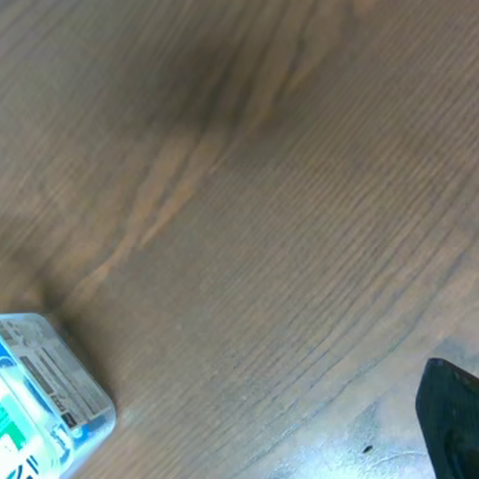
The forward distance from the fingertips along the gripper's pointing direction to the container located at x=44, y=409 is 0.130 m.
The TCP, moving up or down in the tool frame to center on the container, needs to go 0.142 m down.
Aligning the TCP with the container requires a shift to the left.
